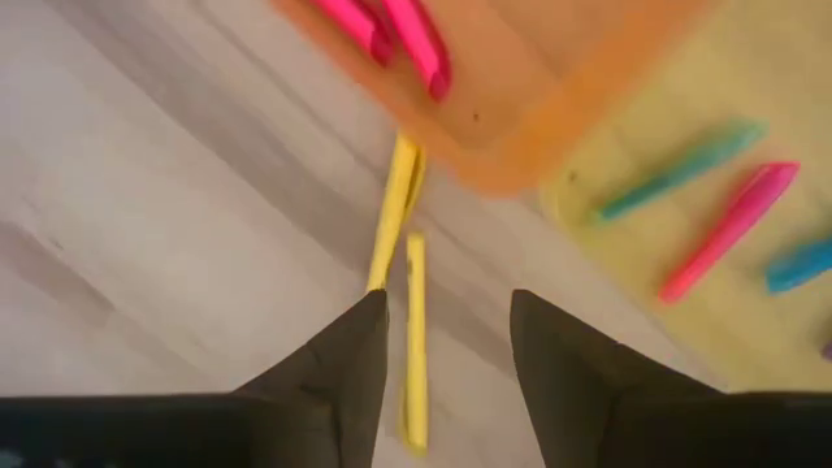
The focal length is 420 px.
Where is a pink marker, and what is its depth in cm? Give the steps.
Pixel: (767, 186)
Edge pixels: (666, 301), (786, 162)
Apparent size = sqrt((786 - 666)**2 + (301 - 162)**2) = 184 px
Actual size ~ 8.8 cm
Depth = focal length * actual size / apparent size = 420 * 8.8 / 184 = 20.1 cm
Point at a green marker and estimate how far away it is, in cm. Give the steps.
Pixel: (744, 134)
Edge pixels: (598, 219), (760, 125)
Apparent size = sqrt((760 - 598)**2 + (219 - 125)**2) = 187 px
Actual size ~ 8.9 cm
Depth = focal length * actual size / apparent size = 420 * 8.9 / 187 = 20.0 cm
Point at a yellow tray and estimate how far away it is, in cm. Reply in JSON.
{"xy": [749, 70], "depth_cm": 20.0}
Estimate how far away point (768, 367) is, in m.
0.24
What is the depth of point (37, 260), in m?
0.24
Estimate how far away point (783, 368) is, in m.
0.24
